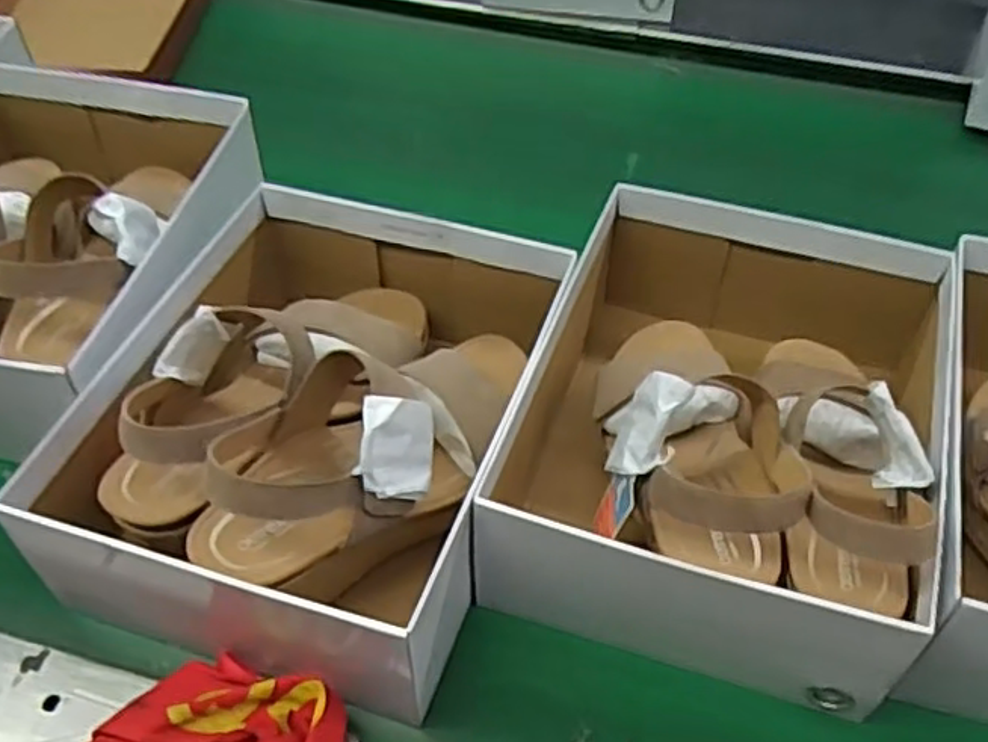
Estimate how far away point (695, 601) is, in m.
0.507
